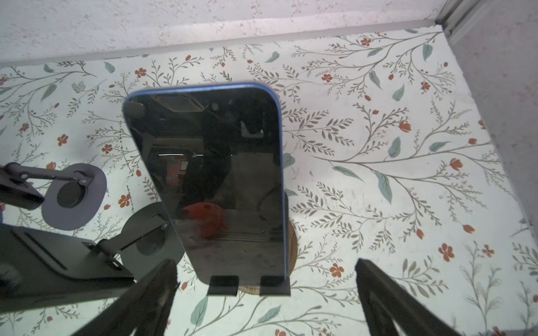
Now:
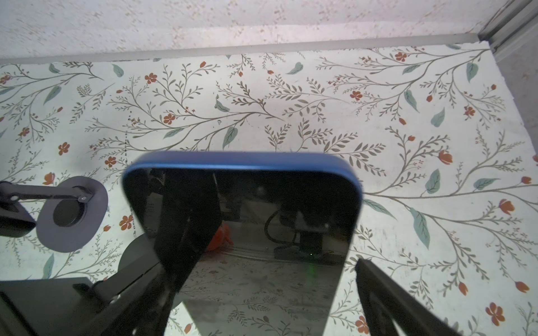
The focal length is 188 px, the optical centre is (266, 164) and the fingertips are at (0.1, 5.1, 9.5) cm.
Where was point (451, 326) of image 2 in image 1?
[410, 265]
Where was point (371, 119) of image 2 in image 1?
[340, 98]
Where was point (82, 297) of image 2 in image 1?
[91, 251]
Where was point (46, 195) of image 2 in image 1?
[51, 176]
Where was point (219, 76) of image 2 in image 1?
[204, 67]
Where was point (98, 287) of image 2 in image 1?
[103, 243]
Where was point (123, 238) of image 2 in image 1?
[122, 214]
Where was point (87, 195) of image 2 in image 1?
[87, 179]
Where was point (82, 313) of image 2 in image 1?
[93, 260]
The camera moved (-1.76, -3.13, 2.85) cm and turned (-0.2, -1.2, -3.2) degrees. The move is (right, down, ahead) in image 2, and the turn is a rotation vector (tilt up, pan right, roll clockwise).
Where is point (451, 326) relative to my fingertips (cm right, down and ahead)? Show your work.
Match in image 1: (410, 265)
Lens distortion: small
With the camera's turn undone = (410, 265) rotated by (0.2, 1.2, 3.2) degrees = (410, 274)
Parallax in y = 274 - 326 = -52 px
Pixels from centre = 274 - 164 = 110 px
Depth = (focal length · move down - pixels from centre · move ahead) / parallax = (188 · (-3.13) - 110 · 2.85) / (-52) = (-588.44 - 313.5) / (-52) = -901.94 / (-52) = 17.3 cm
Right of the camera ≈ 17.0 cm
Down from the camera ≈ 13.9 cm
Offset = (right, down, depth) - fingertips = (17.0, 13.9, 17.3) - (0.1, 5.1, 9.5) = (16.9, 8.8, 7.8) cm
Between the fingers? no
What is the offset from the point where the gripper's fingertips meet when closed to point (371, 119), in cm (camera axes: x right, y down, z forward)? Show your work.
Match in image 1: (340, 98)
Lens distortion: small
With the camera's turn undone = (340, 98) rotated by (0.2, 1.2, 3.2) degrees = (348, 101)
Parallax in x = 348 - 371 = -23 px
Pixels from centre = 348 - 266 = 82 px
Depth = (focal length · move right - pixels from centre · move ahead) / parallax = (188 · (-1.76) - 82 · 2.85) / (-23) = (-330.88 - 233.7) / (-23) = -564.58 / (-23) = 24.5 cm
Right of the camera ≈ 13.6 cm
Down from the camera ≈ -5.5 cm
Offset = (right, down, depth) - fingertips = (13.6, -5.5, 24.5) - (0.1, 5.1, 9.5) = (13.5, -10.6, 15.0) cm
Between the fingers? no
